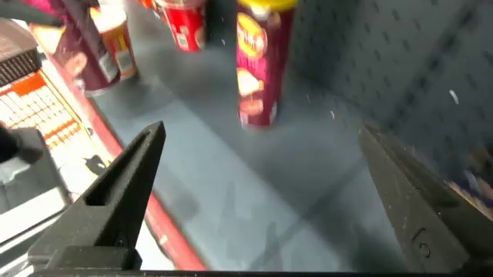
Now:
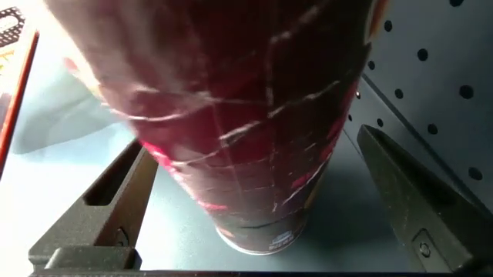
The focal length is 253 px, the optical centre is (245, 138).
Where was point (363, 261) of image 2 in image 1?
[300, 123]
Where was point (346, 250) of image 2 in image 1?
[293, 121]
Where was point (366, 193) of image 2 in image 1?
[293, 104]
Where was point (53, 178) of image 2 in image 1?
hidden
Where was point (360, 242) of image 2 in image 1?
[297, 118]
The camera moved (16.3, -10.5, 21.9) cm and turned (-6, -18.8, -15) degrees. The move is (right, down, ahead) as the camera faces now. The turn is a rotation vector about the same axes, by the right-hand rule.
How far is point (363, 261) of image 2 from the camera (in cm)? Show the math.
Match in image 1: (300, 123)
Lens distortion: small
With the camera's turn undone = (300, 123) rotated by (6, 18.8, 15) degrees = (404, 121)
Parallax in y = 121 - 261 = -140 px
Pixels from centre = 121 - 138 = -17 px
Depth = (focal length × move down - pixels from centre × move ahead) / parallax = (253 × (-10.5) - (-17) × 21.9) / (-140) = (-2656.5 - (-372.3)) / (-140) = -2284.2 / (-140) = 16.3 cm
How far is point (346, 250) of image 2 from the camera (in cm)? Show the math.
Match in image 1: (293, 121)
Lens distortion: small
With the camera's turn undone = (293, 121) rotated by (6, 18.8, 15) degrees = (396, 117)
Parallax in y = 117 - 250 = -133 px
Pixels from centre = 117 - 138 = -21 px
Depth = (focal length × move down - pixels from centre × move ahead) / parallax = (253 × (-10.5) - (-21) × 21.9) / (-133) = (-2656.5 - (-459.9)) / (-133) = -2196.6 / (-133) = 16.5 cm
